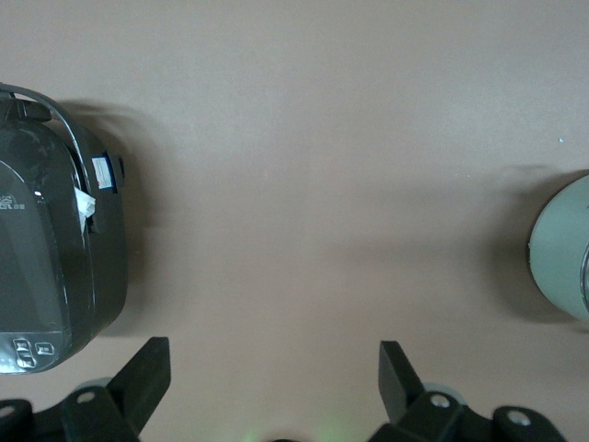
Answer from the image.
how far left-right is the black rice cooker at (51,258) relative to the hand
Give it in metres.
Something like 0.293 m to the left.
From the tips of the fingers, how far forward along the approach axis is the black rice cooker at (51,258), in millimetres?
270 mm in the pointing direction.
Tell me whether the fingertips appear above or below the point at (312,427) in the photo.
In the photo, the fingertips are above the point at (312,427).
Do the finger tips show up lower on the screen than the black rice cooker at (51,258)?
Yes.
